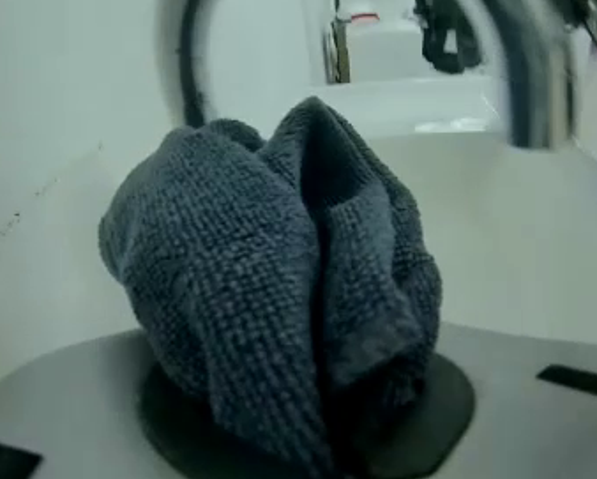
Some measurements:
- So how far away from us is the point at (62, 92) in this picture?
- 9 centimeters
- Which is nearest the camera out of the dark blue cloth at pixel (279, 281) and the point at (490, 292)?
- The dark blue cloth at pixel (279, 281)
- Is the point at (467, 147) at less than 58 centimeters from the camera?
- Yes
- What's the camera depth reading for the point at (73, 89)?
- 10 centimeters
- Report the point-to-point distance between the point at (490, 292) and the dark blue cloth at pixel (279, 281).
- 40 centimeters
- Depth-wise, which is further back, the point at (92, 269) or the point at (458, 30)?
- The point at (458, 30)
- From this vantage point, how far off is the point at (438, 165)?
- 44 centimeters
